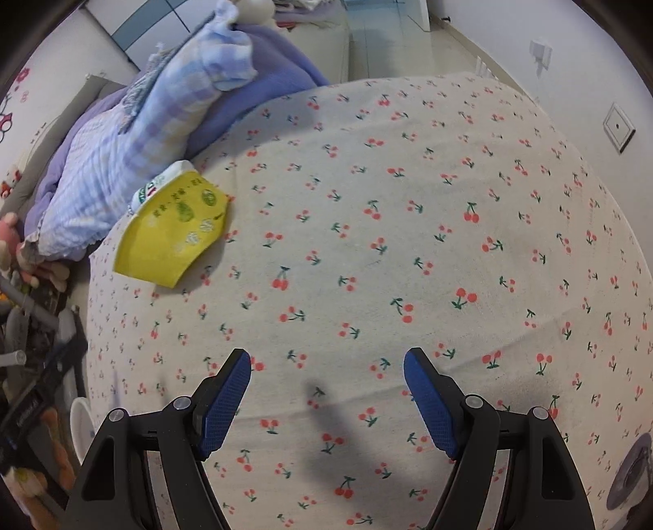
Query: farther from camera: the point at (x=248, y=85) or the point at (x=136, y=281)?
Result: the point at (x=136, y=281)
Query: Check whether the distance from the camera to the point at (x=252, y=178) exceeds 10 cm. (yes/no)
Result: yes
Query: Any idea how far the point at (x=136, y=281) is from the point at (x=223, y=219)?
Result: 15.2 cm
Query: How far does the camera sit from the point at (x=223, y=219)?
Result: 21.1 cm
Query: For the point at (x=437, y=355) and the point at (x=207, y=345), whose distance to the camera is larger?
Result: the point at (x=207, y=345)
Query: what depth is the point at (x=462, y=203) at
Result: 16.6 cm
